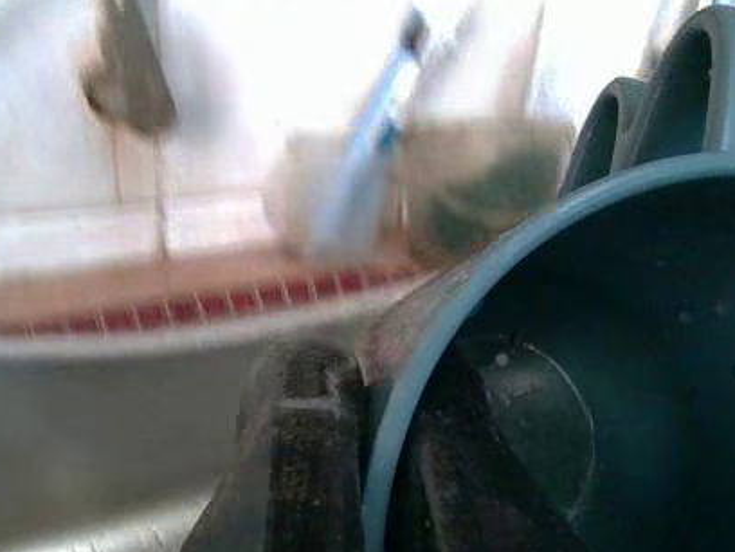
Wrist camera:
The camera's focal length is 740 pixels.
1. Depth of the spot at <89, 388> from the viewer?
Approximately 38cm.
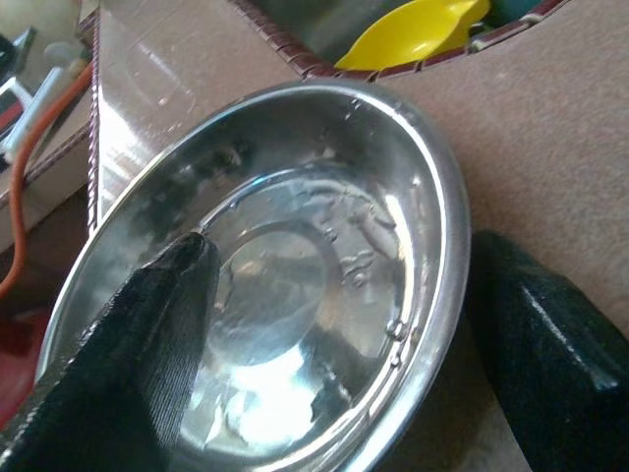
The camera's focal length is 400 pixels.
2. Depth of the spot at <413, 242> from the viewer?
Approximately 11cm.
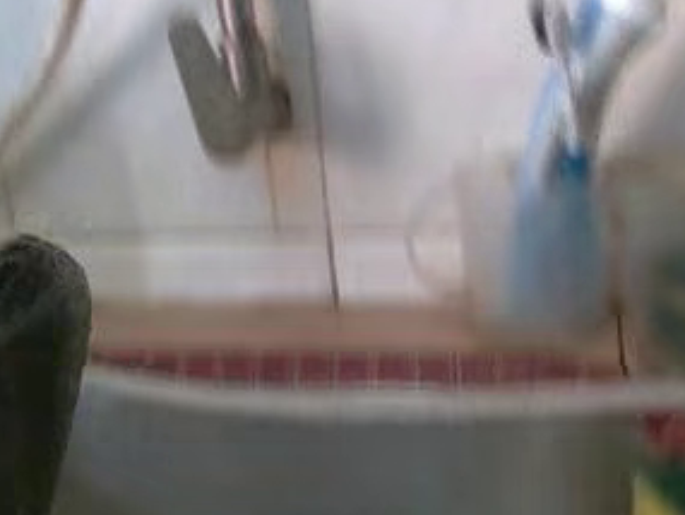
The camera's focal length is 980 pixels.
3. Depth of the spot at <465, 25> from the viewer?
Approximately 45cm.
